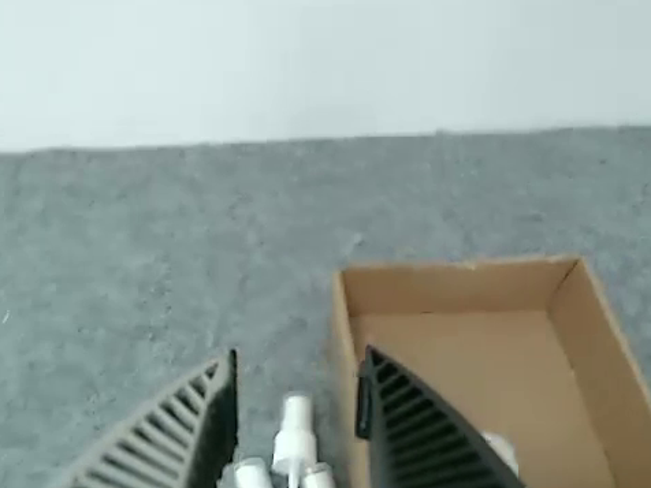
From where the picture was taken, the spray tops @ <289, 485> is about 32.7 cm away.
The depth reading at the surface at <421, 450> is 9.4 cm.
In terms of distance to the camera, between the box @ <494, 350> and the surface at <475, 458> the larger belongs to the box @ <494, 350>.
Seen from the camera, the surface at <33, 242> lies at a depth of 45.0 cm.
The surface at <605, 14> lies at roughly 52.6 cm from the camera.
